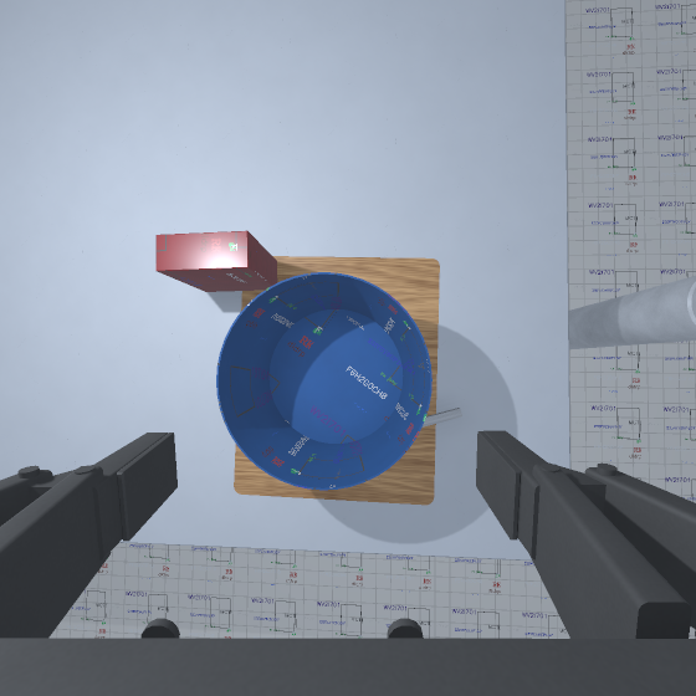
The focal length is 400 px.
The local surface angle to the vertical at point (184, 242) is 90 deg.
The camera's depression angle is 85 deg.
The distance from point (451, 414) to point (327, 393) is 17.3 cm.
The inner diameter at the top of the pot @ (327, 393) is 22.8 cm.
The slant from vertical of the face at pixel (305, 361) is 90 deg.
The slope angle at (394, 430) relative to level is 81 deg.
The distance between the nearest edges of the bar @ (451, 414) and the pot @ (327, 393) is 2.3 cm.
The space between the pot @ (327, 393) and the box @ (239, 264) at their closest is 3.5 cm.
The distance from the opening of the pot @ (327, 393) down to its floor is 13.6 cm.
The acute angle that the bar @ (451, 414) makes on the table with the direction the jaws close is 15 deg.
